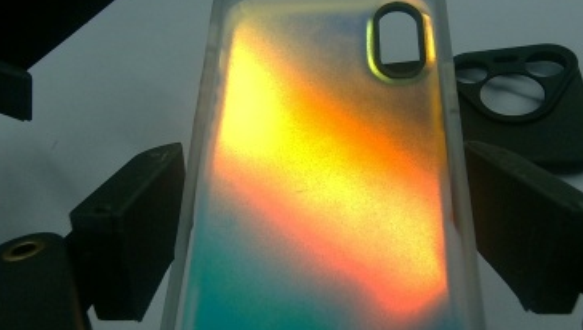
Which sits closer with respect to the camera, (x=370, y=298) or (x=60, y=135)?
(x=370, y=298)

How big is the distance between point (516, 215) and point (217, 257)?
68 mm

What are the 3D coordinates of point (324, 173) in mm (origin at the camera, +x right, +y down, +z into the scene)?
(8, 2, 83)

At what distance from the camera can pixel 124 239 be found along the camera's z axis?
0.224 ft

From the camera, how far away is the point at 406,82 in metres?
0.090

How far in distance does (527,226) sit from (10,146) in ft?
1.278

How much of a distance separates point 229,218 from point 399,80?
0.055 meters

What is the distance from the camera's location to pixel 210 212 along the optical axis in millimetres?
82

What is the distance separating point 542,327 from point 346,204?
0.111 metres

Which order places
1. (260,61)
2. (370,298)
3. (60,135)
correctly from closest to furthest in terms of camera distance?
(370,298) < (260,61) < (60,135)

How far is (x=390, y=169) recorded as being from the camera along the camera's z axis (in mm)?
82

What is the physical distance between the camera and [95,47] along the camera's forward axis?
14.69 inches

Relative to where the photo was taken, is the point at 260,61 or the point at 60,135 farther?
the point at 60,135

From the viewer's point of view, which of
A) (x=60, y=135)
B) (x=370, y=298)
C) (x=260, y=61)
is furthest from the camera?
(x=60, y=135)

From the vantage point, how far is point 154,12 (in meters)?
0.375

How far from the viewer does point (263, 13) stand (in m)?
0.099

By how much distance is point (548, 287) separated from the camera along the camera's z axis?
2.83 inches

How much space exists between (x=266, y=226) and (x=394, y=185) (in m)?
0.031

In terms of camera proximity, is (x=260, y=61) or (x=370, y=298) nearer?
(x=370, y=298)

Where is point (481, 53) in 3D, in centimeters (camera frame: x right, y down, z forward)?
(10.7, -6.3, 19.5)

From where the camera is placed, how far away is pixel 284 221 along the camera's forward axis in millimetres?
80

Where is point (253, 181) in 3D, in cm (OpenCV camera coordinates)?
(-0.9, 0.4, 8.3)

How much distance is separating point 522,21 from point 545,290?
0.671 ft
